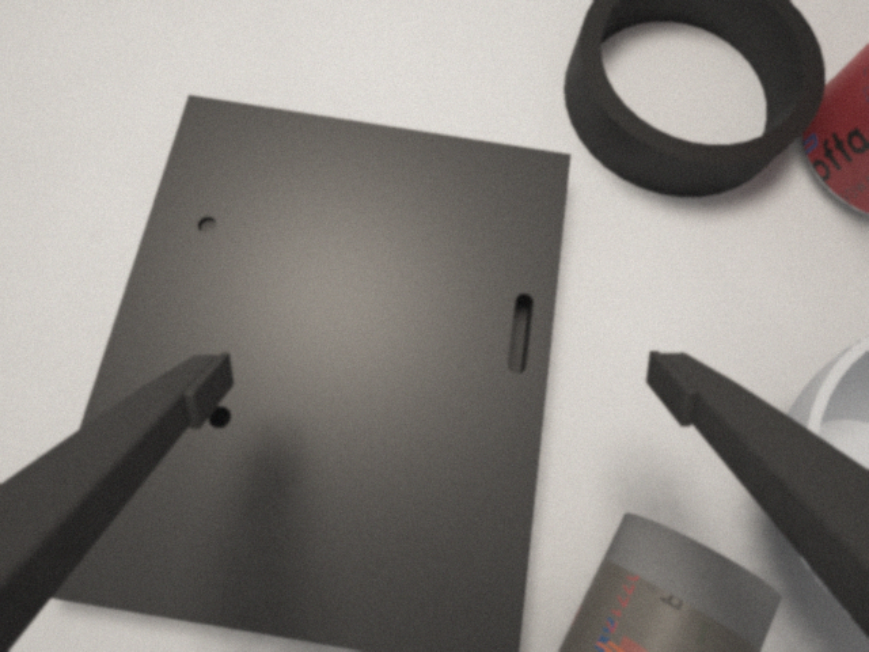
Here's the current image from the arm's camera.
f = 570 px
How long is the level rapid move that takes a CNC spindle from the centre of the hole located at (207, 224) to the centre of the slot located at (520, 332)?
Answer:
11.2 cm
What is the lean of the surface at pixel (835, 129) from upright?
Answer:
0°
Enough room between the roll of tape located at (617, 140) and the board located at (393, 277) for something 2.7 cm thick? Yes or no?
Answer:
no
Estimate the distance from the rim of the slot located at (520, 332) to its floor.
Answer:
1.2 cm
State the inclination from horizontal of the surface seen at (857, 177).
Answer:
90°
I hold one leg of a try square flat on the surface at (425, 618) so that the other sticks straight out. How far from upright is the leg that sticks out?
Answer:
0°
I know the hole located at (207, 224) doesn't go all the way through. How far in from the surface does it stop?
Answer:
0.3 cm
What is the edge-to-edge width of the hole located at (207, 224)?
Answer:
0.6 cm
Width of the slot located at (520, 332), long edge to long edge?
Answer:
0.6 cm
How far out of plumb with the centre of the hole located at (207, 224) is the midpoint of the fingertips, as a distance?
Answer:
9.7 cm
